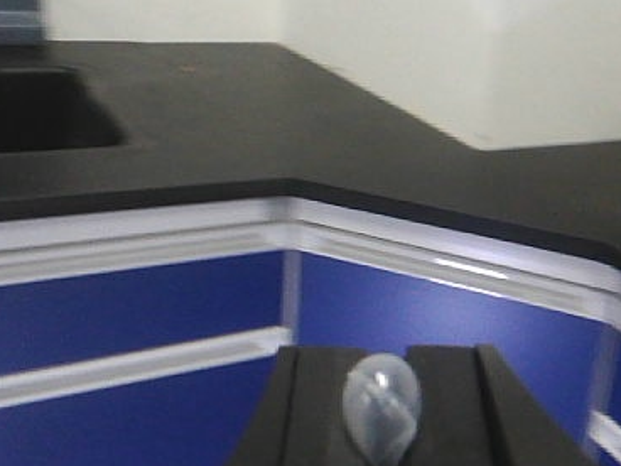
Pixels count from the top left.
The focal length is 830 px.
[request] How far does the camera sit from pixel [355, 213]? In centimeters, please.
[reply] around 93.9 cm
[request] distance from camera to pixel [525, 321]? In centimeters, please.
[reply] around 90.1 cm
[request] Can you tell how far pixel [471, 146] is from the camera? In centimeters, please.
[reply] around 111.4 cm
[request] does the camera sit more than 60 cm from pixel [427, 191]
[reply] yes
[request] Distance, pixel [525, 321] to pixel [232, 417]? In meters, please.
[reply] around 0.372 m
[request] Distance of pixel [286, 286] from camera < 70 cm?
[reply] no
